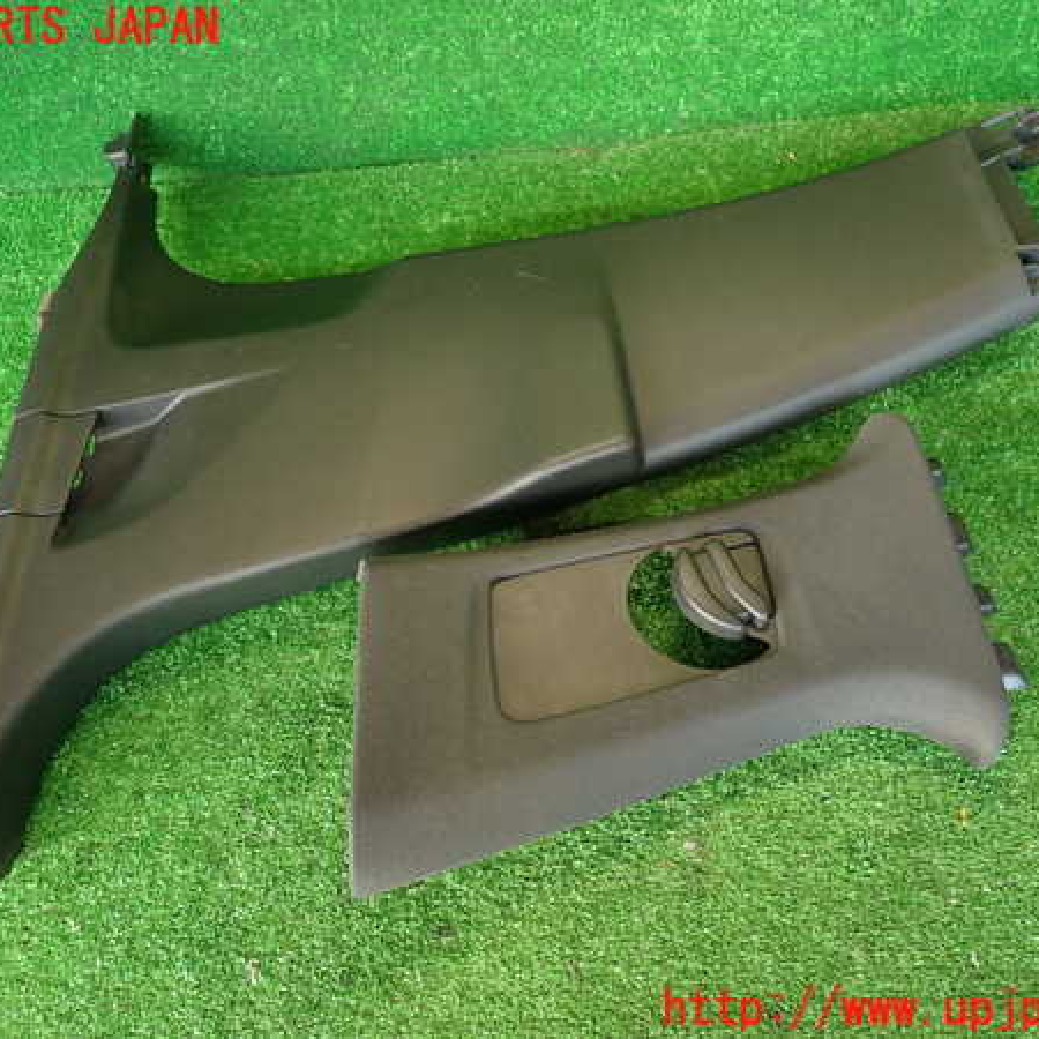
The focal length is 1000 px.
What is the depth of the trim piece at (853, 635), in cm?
55.7
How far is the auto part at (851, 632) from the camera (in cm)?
55.7
